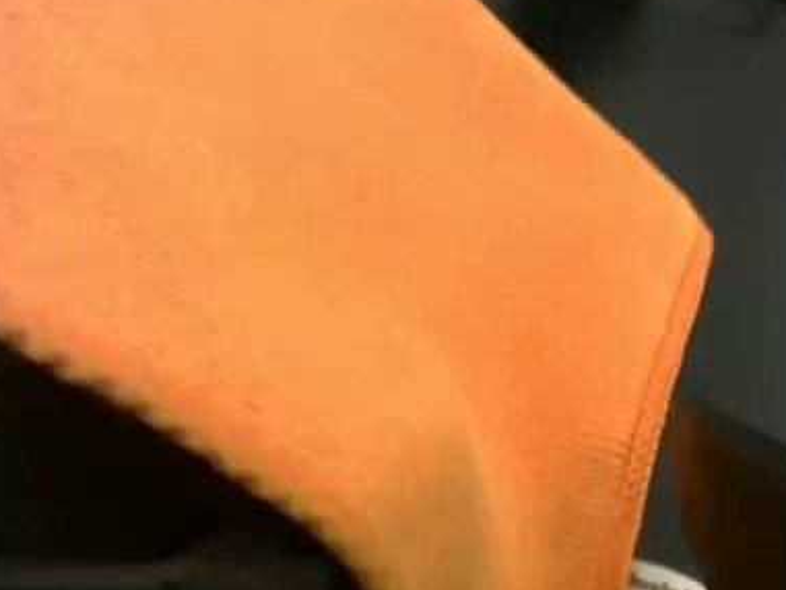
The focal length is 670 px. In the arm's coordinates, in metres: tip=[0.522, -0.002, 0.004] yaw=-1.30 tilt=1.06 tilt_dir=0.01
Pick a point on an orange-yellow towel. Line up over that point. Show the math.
Orange-yellow towel: pixel (209, 153)
Going straight down, the gripper lands at: (522, 450)
Gap right in the picture ~ -0.062 m
Gap up in the picture ~ 0.038 m
Picture right, in the arm's axes = (cos(yaw), sin(yaw)) = (cos(-1.30), sin(-1.30)) = (0.267, -0.964)
Picture up, in the arm's axes = (-sin(yaw), cos(yaw)) = (0.964, 0.267)
Move = gap right * picture right + gap up * picture up = -0.062 * (0.267, -0.964) + 0.038 * (0.964, 0.267) = (0.020, 0.070) m
Target = tip + move = (0.522, -0.002) + (0.020, 0.070) = (0.542, 0.068) m
Distance to move = sqrt(0.020**2 + 0.070**2) = 0.073 m
Lined up already (within 0.02 m)? 0.073 >= 0.02, so no
